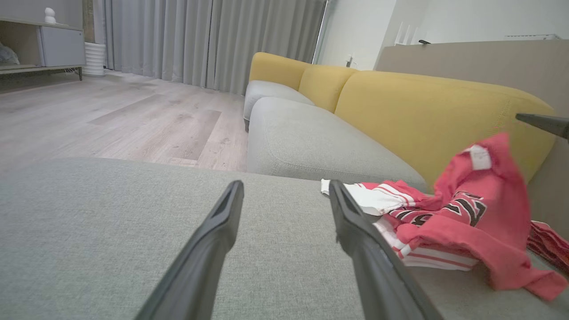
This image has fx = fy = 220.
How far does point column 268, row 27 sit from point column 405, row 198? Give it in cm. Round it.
346 centimeters
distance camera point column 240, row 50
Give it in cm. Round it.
313 centimeters
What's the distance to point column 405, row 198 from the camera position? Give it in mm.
316 millimeters
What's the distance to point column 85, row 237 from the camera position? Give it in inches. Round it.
8 inches
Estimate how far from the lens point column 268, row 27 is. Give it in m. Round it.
3.05 meters
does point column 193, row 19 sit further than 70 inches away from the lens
yes
